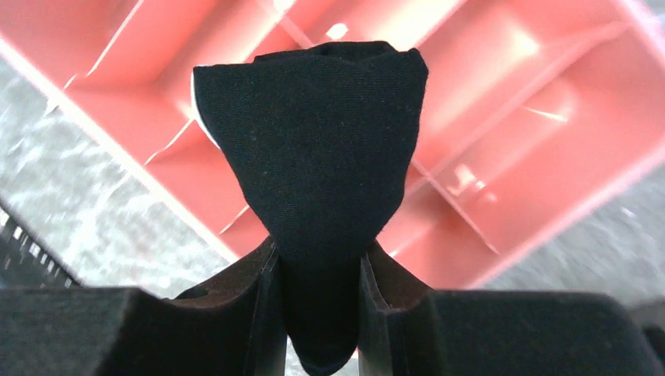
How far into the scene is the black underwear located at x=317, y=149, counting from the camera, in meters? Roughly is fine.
0.09 m

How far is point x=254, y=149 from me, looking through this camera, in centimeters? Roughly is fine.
10 cm

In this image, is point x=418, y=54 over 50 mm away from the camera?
yes

